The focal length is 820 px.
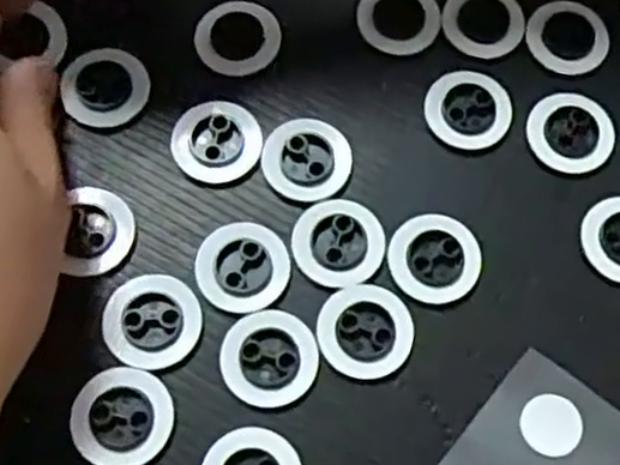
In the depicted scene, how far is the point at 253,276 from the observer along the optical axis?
0.249 m

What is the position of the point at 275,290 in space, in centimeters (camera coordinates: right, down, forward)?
(-1.0, 1.8, 24.8)

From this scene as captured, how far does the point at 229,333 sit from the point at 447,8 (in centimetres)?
13.3

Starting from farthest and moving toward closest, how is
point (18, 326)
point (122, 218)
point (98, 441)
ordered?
point (122, 218) → point (98, 441) → point (18, 326)

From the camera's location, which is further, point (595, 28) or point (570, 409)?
point (595, 28)

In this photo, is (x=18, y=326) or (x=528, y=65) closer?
(x=18, y=326)

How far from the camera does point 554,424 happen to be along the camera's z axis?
0.235 metres

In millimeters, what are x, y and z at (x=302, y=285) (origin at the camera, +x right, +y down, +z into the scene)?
(-2, 16, 249)

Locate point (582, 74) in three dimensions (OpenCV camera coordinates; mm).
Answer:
(91, -53, 276)

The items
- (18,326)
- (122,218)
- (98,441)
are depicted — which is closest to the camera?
(18,326)

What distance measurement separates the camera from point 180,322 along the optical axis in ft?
0.798

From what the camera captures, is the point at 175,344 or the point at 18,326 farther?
the point at 175,344

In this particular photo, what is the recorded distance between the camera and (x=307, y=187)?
0.851 ft

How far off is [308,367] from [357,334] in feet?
0.057

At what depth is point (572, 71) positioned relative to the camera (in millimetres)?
276

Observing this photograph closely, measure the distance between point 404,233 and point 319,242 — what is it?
0.027 m

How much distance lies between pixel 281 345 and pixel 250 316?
1.3 centimetres

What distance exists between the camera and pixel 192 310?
0.245 metres

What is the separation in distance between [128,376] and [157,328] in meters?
0.016

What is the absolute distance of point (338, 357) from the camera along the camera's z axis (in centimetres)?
24.0

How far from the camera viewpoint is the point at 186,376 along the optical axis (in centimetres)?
24.0

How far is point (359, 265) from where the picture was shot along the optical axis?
25.1 cm

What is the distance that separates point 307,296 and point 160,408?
2.11 inches
